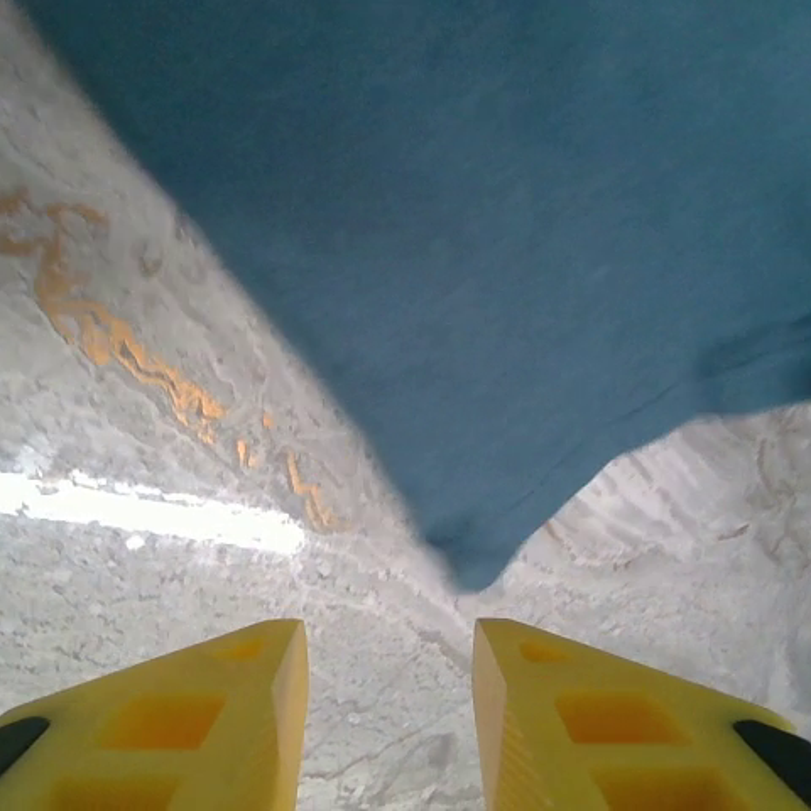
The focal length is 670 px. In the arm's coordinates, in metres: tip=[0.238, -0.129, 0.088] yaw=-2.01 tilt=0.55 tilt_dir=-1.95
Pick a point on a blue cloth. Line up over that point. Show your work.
Blue cloth: pixel (549, 232)
Where the gripper would land: (213, 443)
Gap right in the picture ~ 0.094 m
Gap up in the picture ~ 0.041 m
Picture right, in the arm's axes = (cos(yaw), sin(yaw)) = (cos(-2.01), sin(-2.01)) = (-0.425, -0.905)
Picture up, in the arm's axes = (-sin(yaw), cos(yaw)) = (0.905, -0.425)
Move = gap right * picture right + gap up * picture up = 0.094 * (-0.425, -0.905) + 0.041 * (0.905, -0.425) = (-0.003, -0.102) m
Target = tip + move = (0.238, -0.129) + (-0.003, -0.102) = (0.235, -0.231) m
Distance to move = sqrt((-0.003)**2 + (-0.102)**2) = 0.102 m
Lined up already (within 0.02 m)? 0.102 >= 0.02, so no
